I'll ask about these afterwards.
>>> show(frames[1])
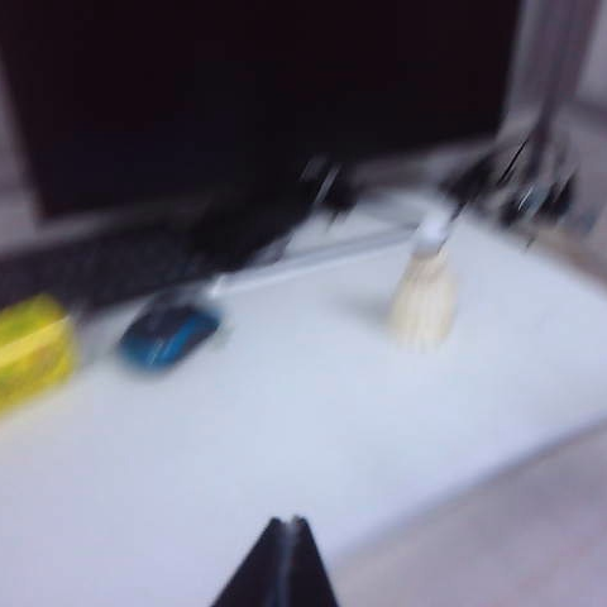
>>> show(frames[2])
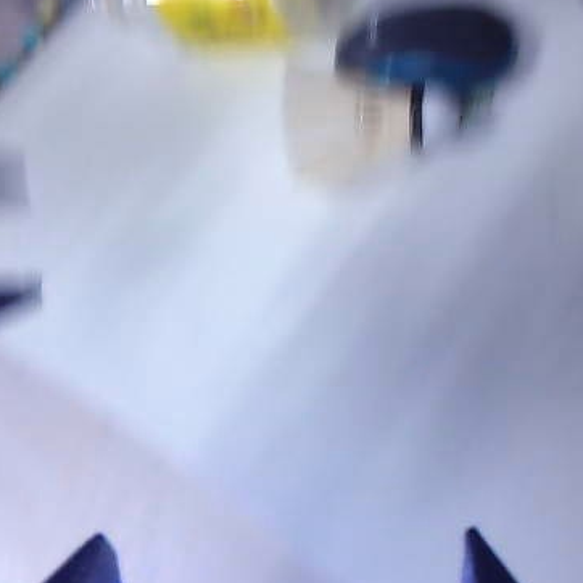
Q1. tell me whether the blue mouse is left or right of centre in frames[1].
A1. left

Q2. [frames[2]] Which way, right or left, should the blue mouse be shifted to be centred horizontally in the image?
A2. left

